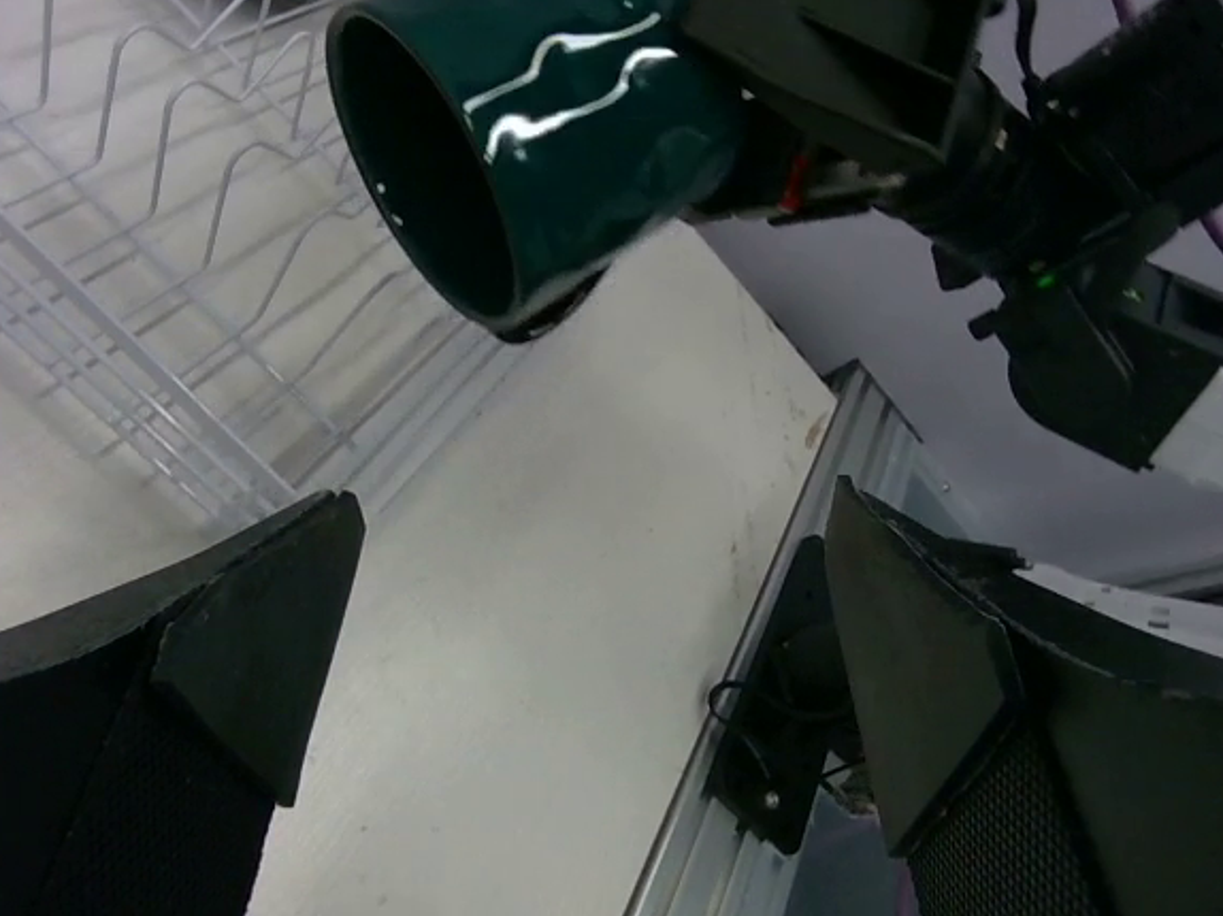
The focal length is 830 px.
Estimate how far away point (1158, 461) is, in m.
0.32
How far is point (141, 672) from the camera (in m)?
0.08
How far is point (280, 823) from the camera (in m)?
0.32
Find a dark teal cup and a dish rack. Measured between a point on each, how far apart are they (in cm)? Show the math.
Dark teal cup: at (533, 120), depth ~ 18.5 cm
Dish rack: at (154, 216), depth ~ 37.1 cm
Difference in the image plane ~ 19.4 cm
Depth difference = 37.1 - 18.5 = 18.6 cm
Straight-line distance = sqrt(difference in the image plane**2 + depth difference**2) = sqrt(19.4**2 + 18.6**2) = 26.9 cm
